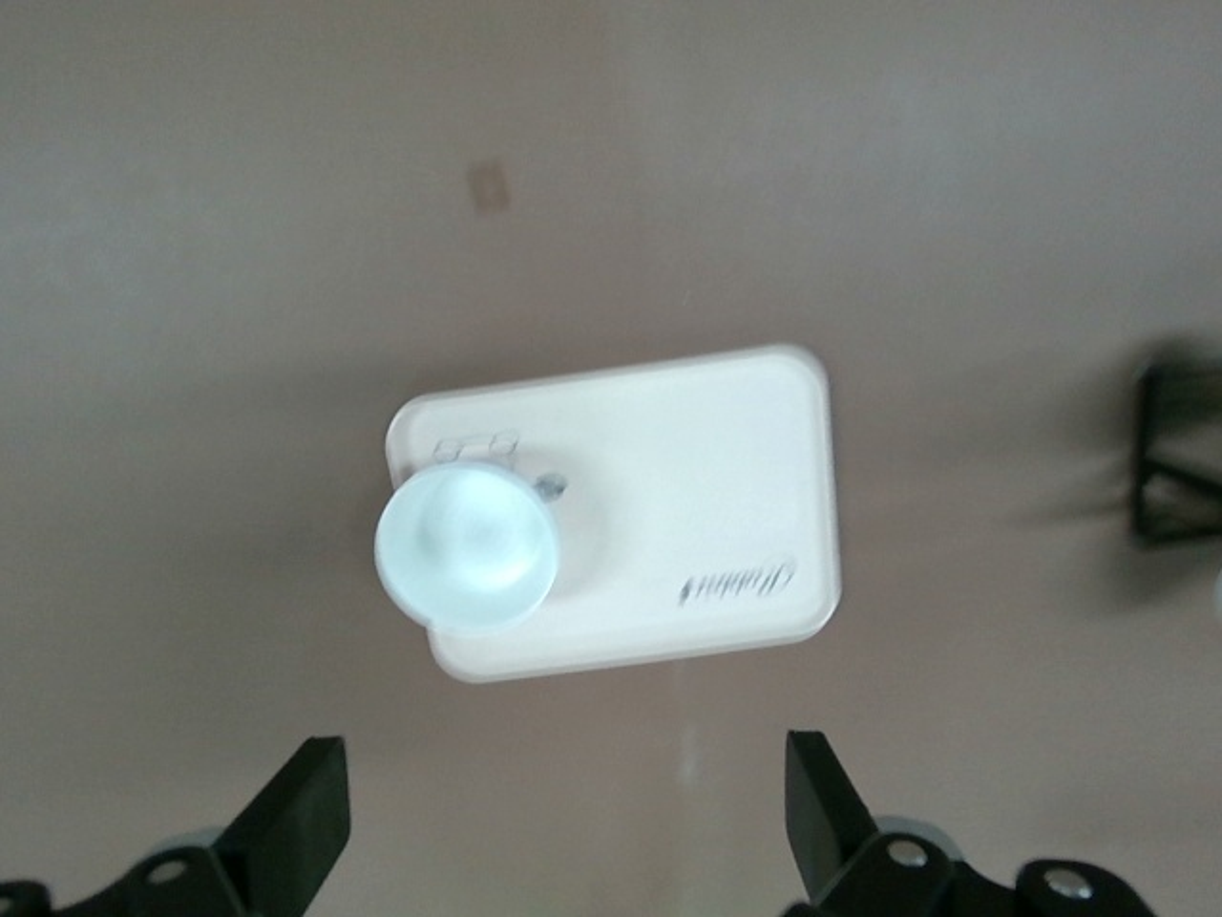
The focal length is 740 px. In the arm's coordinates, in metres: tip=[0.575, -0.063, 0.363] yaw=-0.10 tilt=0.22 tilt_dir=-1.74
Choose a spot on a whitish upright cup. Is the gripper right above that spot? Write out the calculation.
Whitish upright cup: pixel (468, 549)
Going straight down, the gripper lands at: (609, 393)
Offset right in the picture ≈ -0.103 m
Offset up in the picture ≈ -0.107 m
Picture right, in the arm's axes = (cos(yaw), sin(yaw)) = (cos(-0.10), sin(-0.10)) = (0.995, -0.100)
Picture up, in the arm's axes = (-sin(yaw), cos(yaw)) = (0.100, 0.995)
Move = offset right · picture right + offset up · picture up = -0.103 · (0.995, -0.100) + (-0.107) · (0.100, 0.995) = (-0.113, -0.096) m
New position = tip + move = (0.575, -0.063) + (-0.113, -0.096) = (0.462, -0.159) m
Length of the move = √((-0.113)² + (-0.096)²) = 0.148 m
Lined up (within 0.02 m)? 0.148 ≥ 0.02, so no
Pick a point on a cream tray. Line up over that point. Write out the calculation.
Cream tray: pixel (726, 478)
Going straight down, the gripper lands at: (609, 393)
Offset right in the picture ≈ 0.083 m
Offset up in the picture ≈ -0.063 m
Picture right, in the arm's axes = (cos(yaw), sin(yaw)) = (cos(-0.10), sin(-0.10)) = (0.995, -0.100)
Picture up, in the arm's axes = (-sin(yaw), cos(yaw)) = (0.100, 0.995)
Move = offset right · picture right + offset up · picture up = 0.083 · (0.995, -0.100) + (-0.063) · (0.100, 0.995) = (0.076, -0.071) m
New position = tip + move = (0.575, -0.063) + (0.076, -0.071) = (0.651, -0.134) m
Length of the move = √(0.076² + (-0.071)²) = 0.104 m
Lined up already (within 0.02 m)? 0.104 ≥ 0.02, so no
